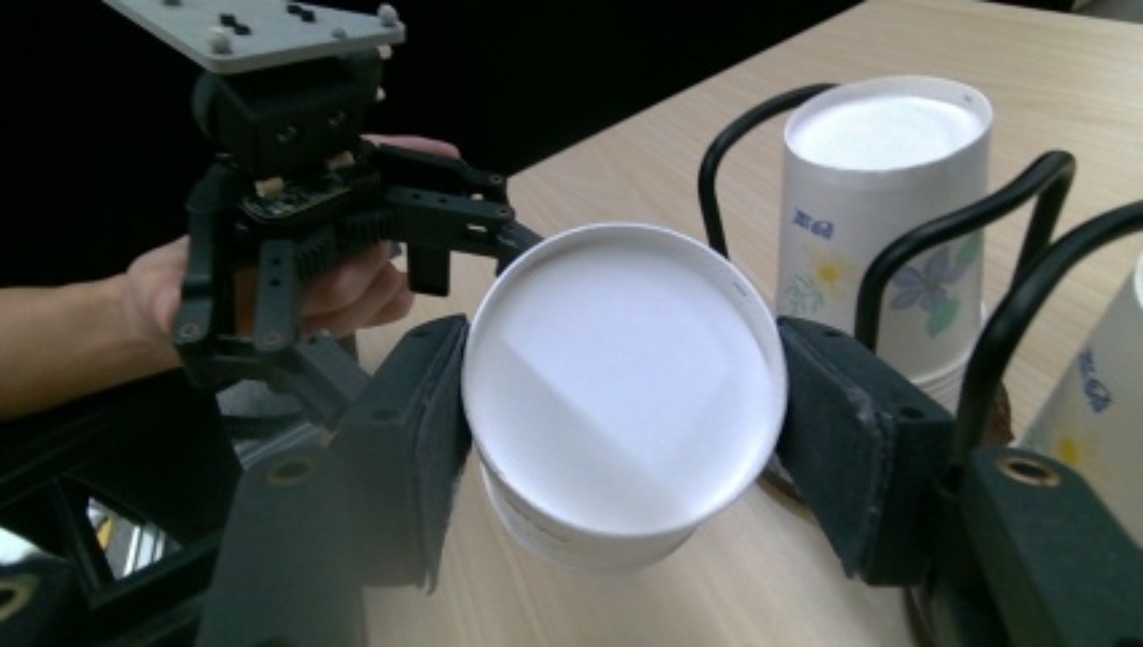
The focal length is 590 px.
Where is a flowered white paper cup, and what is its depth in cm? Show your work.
Location: (621, 376)
Opposite edges: (624, 225), (624, 564)
Size in the image = 564 - 225 = 339 px
True size ≈ 5.4 cm
Depth = focal length * true size / size in the image = 590 * 5.4 / 339 = 9.4 cm
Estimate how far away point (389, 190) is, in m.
0.221
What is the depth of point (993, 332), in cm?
12.1
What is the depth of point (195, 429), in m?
0.410
